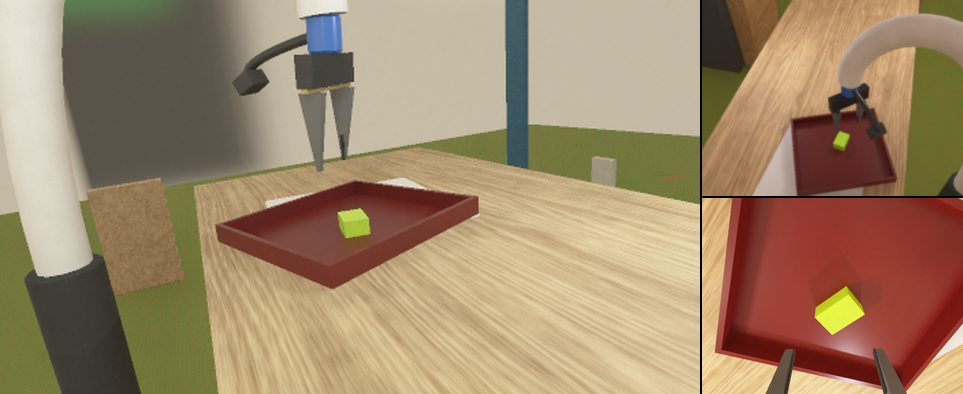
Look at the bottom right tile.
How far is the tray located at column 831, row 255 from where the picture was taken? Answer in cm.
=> I'd say 21.2 cm.
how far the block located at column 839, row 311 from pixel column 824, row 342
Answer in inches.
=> Estimated: 3.0 in.
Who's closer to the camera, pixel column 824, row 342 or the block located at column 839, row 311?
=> The block located at column 839, row 311 is closer.
